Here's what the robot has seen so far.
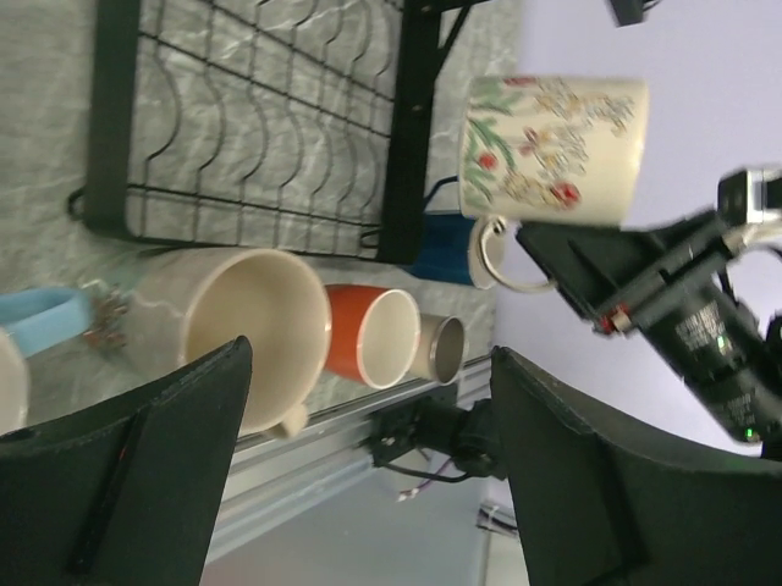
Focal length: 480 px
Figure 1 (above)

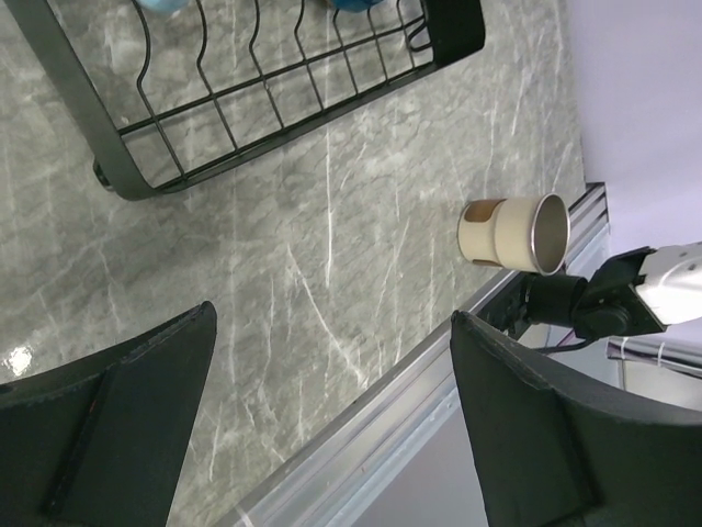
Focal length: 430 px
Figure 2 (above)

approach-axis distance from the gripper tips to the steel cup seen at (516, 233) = 7 in.
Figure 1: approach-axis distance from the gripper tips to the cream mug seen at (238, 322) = 4 in.
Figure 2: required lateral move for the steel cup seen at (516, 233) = Right.
